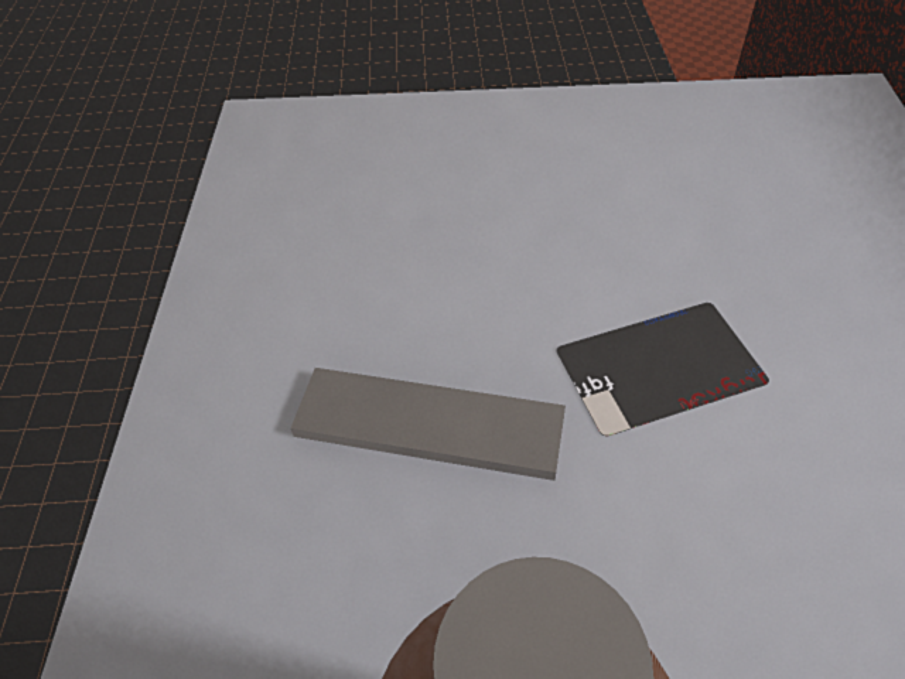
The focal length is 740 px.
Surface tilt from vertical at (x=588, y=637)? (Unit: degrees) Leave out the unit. 90
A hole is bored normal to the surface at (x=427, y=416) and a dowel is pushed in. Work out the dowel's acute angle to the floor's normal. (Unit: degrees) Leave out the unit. 0
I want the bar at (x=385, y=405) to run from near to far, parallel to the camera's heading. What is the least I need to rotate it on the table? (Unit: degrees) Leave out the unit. 75
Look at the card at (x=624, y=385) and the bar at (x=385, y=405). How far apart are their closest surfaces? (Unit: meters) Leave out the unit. 0.011
